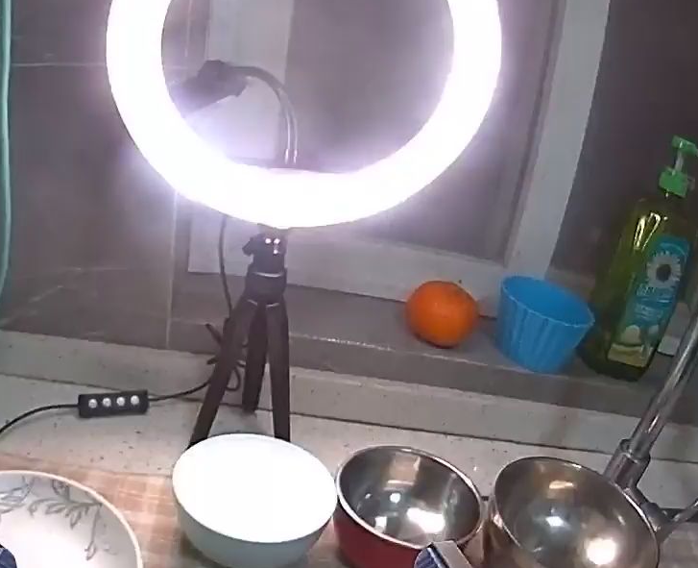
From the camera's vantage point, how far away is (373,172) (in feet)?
1.396

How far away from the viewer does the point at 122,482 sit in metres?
0.410

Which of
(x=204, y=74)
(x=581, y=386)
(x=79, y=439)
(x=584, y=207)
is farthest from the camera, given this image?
(x=584, y=207)

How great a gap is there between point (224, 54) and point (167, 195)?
0.575 feet

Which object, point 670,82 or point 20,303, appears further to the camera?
point 670,82

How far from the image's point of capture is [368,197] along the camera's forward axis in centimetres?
43.3

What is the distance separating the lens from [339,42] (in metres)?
0.590

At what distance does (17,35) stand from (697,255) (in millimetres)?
892

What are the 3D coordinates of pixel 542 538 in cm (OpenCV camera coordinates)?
(16.2, 19.0, 41.9)

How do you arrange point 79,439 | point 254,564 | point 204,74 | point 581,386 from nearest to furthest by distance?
point 254,564 < point 204,74 < point 79,439 < point 581,386

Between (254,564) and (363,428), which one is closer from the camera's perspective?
(254,564)

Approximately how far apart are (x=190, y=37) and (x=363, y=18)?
0.201m

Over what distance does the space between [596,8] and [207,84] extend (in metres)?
0.457

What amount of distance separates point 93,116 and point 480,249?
0.461 metres

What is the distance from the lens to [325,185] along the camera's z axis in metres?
0.421

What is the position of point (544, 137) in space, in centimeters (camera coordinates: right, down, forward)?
(23.0, -17.2, 64.5)

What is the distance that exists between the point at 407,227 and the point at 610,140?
0.919ft

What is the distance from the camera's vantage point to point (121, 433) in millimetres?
506

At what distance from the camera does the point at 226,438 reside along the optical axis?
1.327ft

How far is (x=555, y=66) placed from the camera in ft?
2.008

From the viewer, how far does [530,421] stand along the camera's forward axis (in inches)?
24.71

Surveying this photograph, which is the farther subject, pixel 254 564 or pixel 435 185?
pixel 435 185

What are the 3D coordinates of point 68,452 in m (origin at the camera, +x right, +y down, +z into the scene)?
(-0.247, 0.147, 0.465)
